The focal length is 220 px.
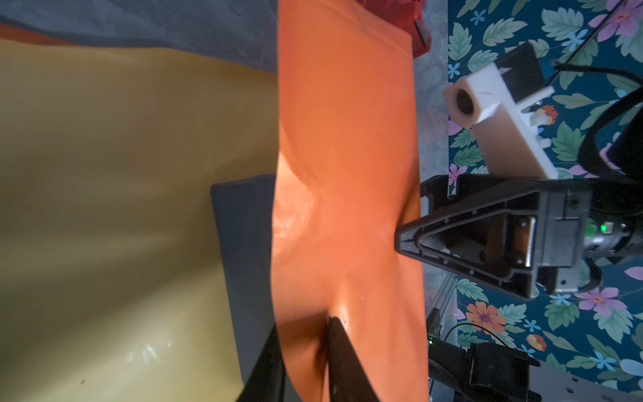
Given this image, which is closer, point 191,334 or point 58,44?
point 58,44

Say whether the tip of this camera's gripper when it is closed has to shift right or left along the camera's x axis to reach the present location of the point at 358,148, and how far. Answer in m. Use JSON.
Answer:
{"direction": "right", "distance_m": 0.024}

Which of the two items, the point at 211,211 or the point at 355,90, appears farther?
the point at 211,211

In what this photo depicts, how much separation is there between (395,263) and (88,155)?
0.165 metres

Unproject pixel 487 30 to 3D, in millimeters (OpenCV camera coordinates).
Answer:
(412, -374, 515)

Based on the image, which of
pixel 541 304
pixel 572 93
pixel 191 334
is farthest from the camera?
pixel 541 304

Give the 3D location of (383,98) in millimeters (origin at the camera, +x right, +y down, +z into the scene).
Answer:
(43, -57, 130)

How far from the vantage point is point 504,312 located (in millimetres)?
603

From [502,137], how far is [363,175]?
13.1 cm

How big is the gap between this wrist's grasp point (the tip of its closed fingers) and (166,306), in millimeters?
76

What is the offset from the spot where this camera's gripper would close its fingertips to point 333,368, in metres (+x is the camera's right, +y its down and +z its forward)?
(0.009, -0.001, -0.022)

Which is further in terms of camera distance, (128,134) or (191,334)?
(191,334)

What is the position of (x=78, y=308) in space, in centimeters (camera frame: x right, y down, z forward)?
(-9.5, 4.0, 9.2)

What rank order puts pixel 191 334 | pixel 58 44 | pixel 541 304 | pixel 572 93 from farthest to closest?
pixel 541 304 > pixel 572 93 > pixel 191 334 > pixel 58 44

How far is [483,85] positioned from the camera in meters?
0.151

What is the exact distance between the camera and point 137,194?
0.105 meters

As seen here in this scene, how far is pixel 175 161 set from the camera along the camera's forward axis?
0.115m

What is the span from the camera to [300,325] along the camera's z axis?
7.8 cm

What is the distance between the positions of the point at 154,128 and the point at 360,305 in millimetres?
129

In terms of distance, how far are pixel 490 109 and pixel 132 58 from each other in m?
0.213

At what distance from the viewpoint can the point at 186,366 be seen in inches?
4.88

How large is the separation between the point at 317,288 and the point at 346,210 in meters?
0.033

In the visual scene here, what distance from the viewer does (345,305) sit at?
0.332 feet

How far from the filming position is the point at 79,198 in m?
0.091

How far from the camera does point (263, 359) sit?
6.3cm

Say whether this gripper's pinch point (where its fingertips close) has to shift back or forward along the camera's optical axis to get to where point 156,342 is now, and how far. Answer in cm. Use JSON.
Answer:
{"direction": "forward", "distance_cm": 1.9}

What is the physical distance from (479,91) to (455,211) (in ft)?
0.264
